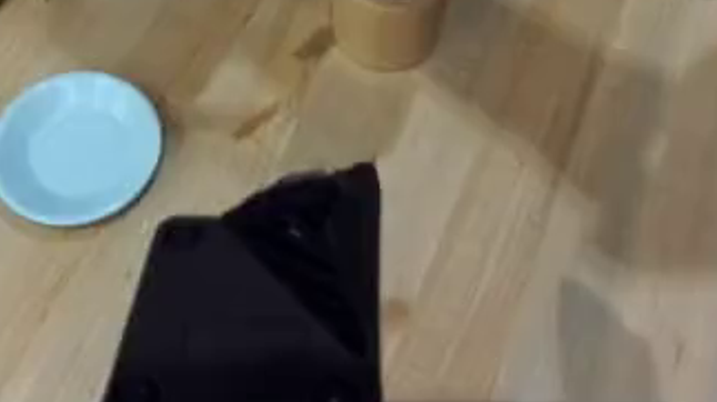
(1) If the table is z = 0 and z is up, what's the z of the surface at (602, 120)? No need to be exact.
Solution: about 0 mm
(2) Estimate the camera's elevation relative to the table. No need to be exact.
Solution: about 366 mm
